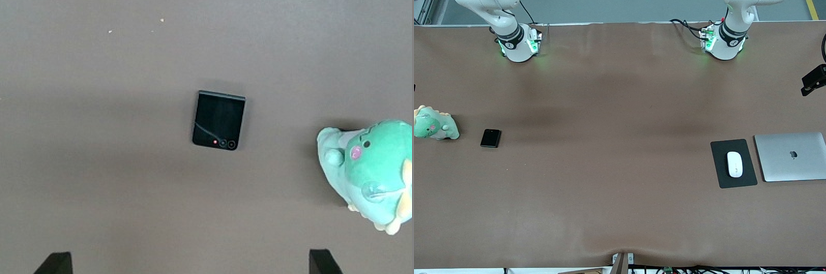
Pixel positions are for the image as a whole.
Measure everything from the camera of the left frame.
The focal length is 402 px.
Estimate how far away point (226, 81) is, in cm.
61.0
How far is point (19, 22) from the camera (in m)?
0.604
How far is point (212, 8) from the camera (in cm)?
59.2
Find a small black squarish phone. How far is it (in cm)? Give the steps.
Location: (219, 120)
Endpoints: (213, 147), (222, 94)
Apparent size = √((222 − 213)² + (147 − 94)²) = 54 px
Physical size ≈ 8.3 cm
Depth = focal length × physical size ÷ apparent size = 402 × 8.3 ÷ 54 = 61.8 cm
